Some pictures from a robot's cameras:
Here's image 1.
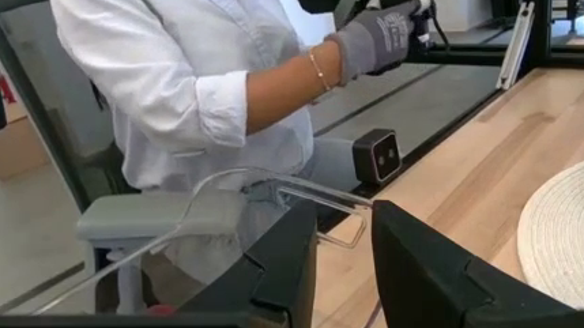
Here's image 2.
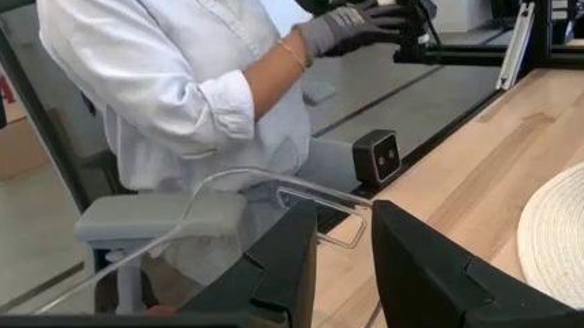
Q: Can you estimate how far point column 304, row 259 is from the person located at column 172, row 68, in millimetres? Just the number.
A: 530
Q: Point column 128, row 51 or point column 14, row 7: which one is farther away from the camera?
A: point column 14, row 7
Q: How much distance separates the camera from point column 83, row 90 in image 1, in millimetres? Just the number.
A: 742
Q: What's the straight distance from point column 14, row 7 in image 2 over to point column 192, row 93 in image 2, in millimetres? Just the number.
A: 333
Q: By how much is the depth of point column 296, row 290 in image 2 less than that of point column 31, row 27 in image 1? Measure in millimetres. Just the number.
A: 618
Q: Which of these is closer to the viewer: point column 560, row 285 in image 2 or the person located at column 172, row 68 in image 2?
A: point column 560, row 285 in image 2
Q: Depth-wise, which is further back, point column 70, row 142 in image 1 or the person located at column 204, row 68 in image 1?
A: point column 70, row 142 in image 1
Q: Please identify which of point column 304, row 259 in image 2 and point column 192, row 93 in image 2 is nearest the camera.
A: point column 304, row 259 in image 2
